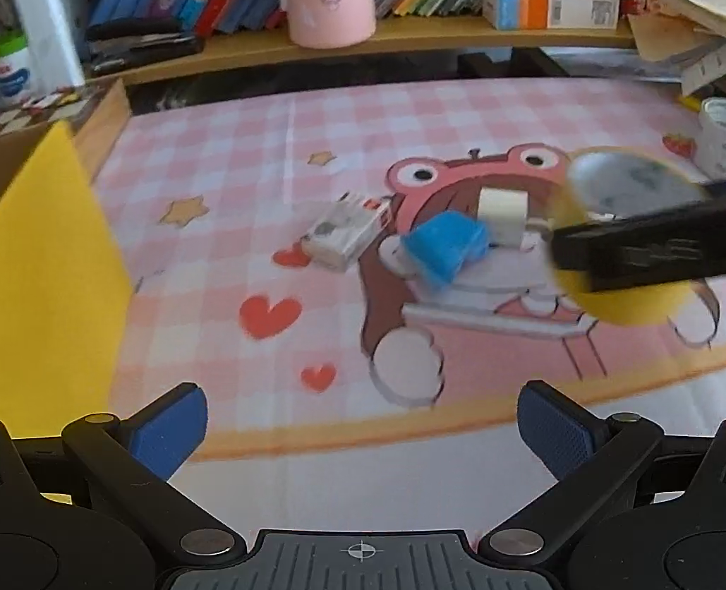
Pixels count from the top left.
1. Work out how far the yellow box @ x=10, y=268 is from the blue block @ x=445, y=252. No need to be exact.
203 mm.
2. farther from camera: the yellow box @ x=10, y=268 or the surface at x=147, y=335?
The surface at x=147, y=335.
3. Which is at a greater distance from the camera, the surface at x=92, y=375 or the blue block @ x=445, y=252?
The blue block @ x=445, y=252.
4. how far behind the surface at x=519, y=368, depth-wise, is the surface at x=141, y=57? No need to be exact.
233 mm.
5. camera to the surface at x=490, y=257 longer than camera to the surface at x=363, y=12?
No.
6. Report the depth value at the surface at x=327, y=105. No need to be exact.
450 mm.
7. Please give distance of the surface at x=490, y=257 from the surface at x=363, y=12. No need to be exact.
292 mm.
